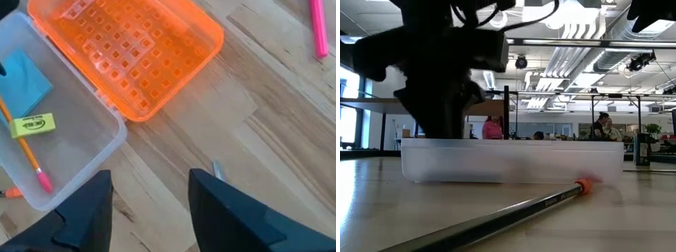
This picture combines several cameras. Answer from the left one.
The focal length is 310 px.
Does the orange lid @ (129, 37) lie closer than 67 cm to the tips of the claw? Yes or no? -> yes
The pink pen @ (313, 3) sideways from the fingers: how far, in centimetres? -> right: 18.6 cm
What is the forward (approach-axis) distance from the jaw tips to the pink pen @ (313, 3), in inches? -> 10.0 in
